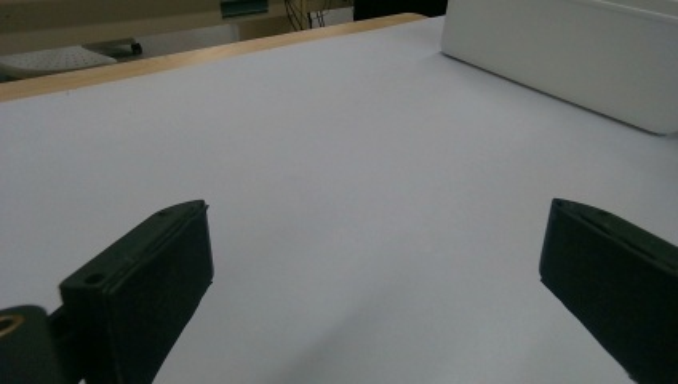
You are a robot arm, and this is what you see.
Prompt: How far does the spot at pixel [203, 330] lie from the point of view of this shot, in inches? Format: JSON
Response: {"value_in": 6.0}

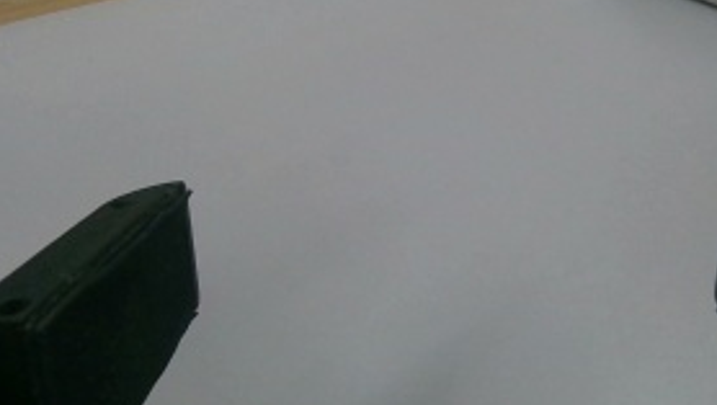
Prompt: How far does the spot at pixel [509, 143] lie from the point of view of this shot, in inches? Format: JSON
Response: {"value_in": 10.0}

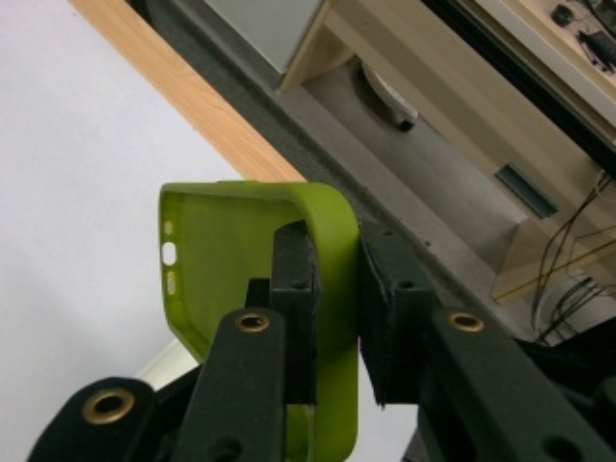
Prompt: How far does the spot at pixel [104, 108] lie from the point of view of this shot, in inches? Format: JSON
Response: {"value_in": 17.5}

